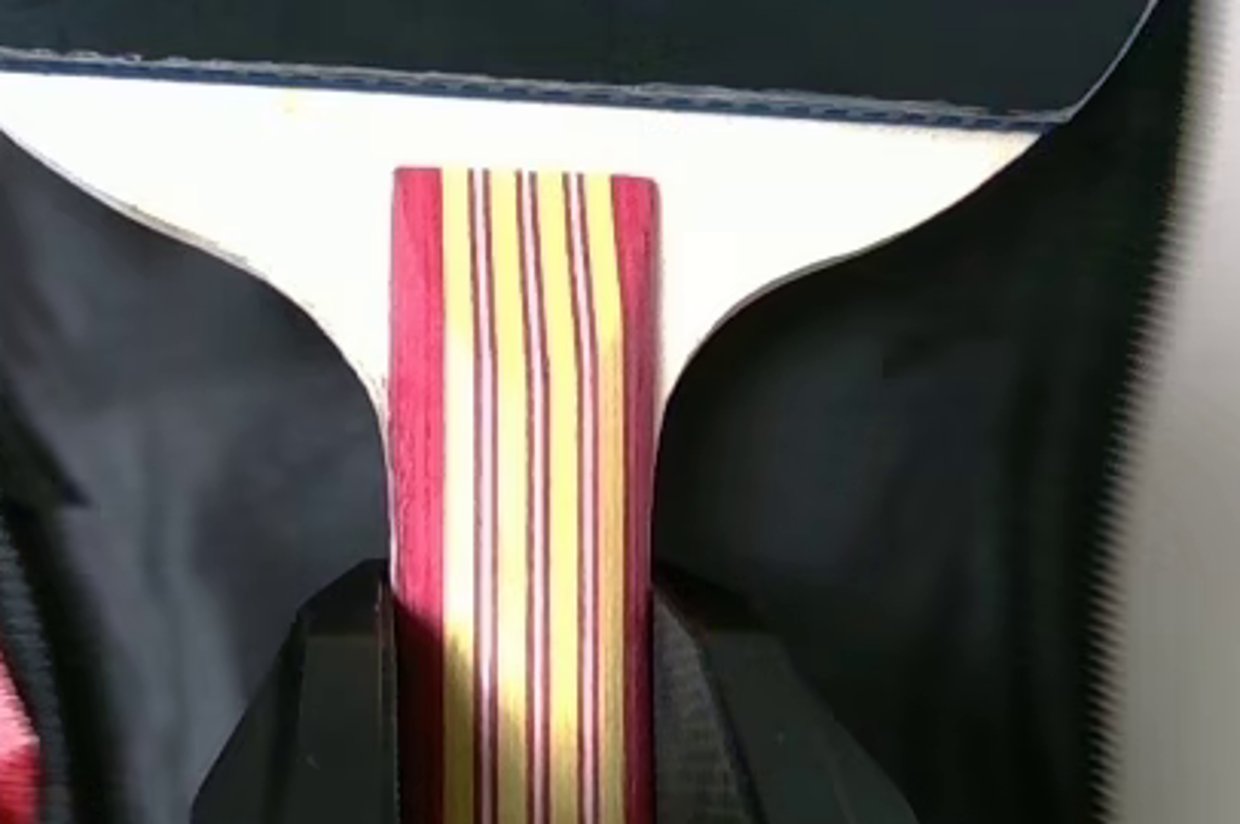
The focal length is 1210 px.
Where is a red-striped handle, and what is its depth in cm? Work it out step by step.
Location: (523, 273)
Edge pixels: (398, 600), (648, 595)
Apparent size = √((648 - 398)² + (600 - 595)²) = 250 px
Actual size ≈ 2.5 cm
Depth = focal length × actual size / apparent size = 1210 × 2.5 / 250 = 12.1 cm
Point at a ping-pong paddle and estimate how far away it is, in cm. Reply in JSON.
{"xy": [536, 80], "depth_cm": 13.1}
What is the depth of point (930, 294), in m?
0.16
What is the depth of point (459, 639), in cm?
12.0
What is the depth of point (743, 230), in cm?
12.9
